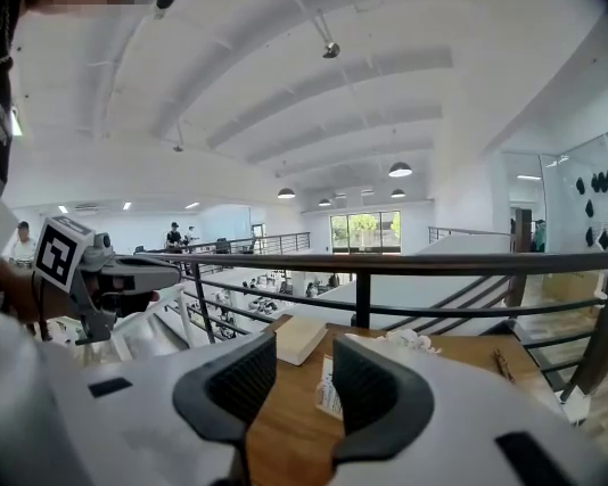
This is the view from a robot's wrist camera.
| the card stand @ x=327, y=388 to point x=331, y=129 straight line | 4.87 meters |
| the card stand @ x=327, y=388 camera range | 0.31 meters |
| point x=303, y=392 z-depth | 0.36 meters |
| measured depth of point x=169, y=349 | 1.39 meters |
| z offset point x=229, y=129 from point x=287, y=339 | 2.96 meters |
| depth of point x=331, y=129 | 3.90 meters |
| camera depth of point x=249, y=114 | 3.15 meters |
